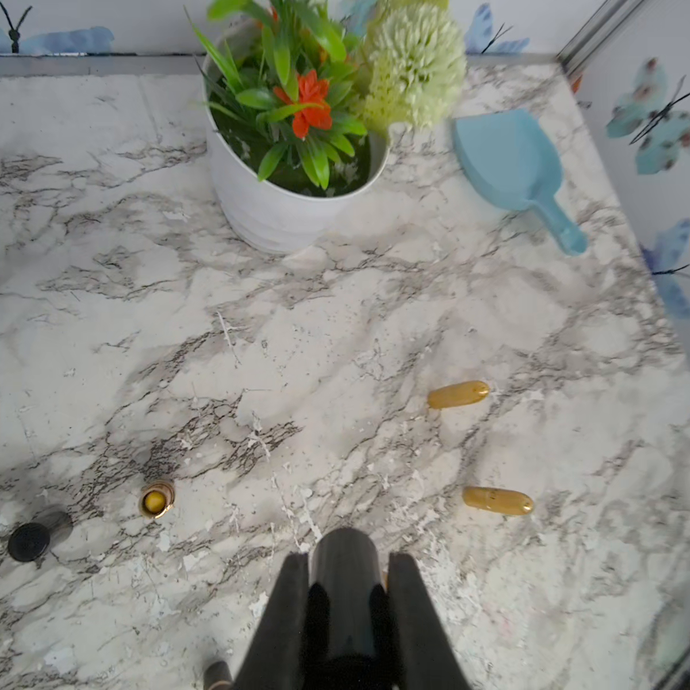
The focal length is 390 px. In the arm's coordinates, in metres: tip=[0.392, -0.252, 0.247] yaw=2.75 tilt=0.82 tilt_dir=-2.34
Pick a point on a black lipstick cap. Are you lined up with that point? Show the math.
Black lipstick cap: at (342, 575)
Spot straight below the gripper: (340, 570)
Offset right in the image ~ -0.003 m
Offset up in the image ~ 0.001 m
Image right, in the arm's axes = (cos(yaw), sin(yaw)) = (cos(2.75), sin(2.75)) = (-0.924, 0.382)
Image up, in the arm's axes = (-sin(yaw), cos(yaw)) = (-0.382, -0.924)
Move = offset right * image right + offset up * image up = -0.003 * (-0.924, 0.382) + 0.001 * (-0.382, -0.924) = (0.002, -0.002) m
New position = tip + move = (0.392, -0.252) + (0.002, -0.002) = (0.394, -0.254) m
Length of the move = sqrt(0.002**2 + (-0.002)**2) = 0.003 m
Lined up (within 0.02 m)? 0.003 < 0.02, so yes
